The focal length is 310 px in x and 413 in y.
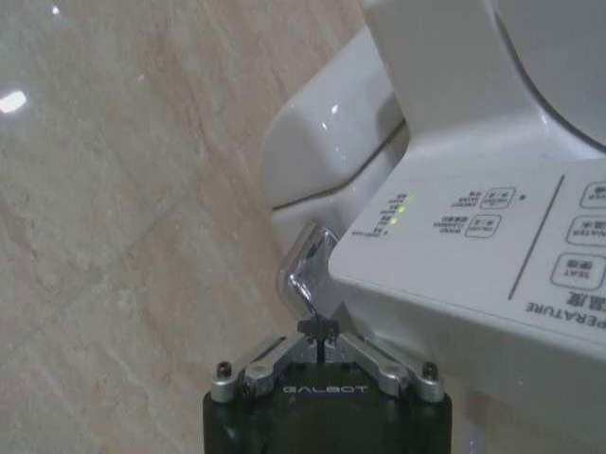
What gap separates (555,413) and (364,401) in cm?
6.3

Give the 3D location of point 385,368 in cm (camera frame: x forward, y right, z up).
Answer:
(13.0, 3.4, -4.3)

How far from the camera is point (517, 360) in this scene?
0.330ft

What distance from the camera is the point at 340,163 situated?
312mm

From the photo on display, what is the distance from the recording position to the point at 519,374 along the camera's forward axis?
0.103 m

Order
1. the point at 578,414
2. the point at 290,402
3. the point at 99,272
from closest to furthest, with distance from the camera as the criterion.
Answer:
the point at 578,414, the point at 290,402, the point at 99,272

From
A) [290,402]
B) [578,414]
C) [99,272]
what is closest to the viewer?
[578,414]

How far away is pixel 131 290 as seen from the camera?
470mm

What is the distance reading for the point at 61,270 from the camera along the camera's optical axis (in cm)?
43.4

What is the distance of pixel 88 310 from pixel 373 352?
45.8cm

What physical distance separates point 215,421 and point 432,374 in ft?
0.281

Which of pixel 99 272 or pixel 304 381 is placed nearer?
pixel 304 381

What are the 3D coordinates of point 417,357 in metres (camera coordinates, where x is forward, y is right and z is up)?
(0.142, 0.052, -0.043)

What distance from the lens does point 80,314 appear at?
0.442 meters

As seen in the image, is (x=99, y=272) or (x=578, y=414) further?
(x=99, y=272)

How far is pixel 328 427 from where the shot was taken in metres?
0.112

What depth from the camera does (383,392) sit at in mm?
128

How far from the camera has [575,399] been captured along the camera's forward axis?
0.092m

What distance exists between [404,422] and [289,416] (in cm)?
4.3

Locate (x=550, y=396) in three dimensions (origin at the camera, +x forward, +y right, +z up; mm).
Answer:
(98, 78, -39)

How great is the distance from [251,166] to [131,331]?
0.278 m

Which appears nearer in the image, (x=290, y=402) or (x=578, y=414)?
(x=578, y=414)

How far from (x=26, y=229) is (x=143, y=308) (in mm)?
168
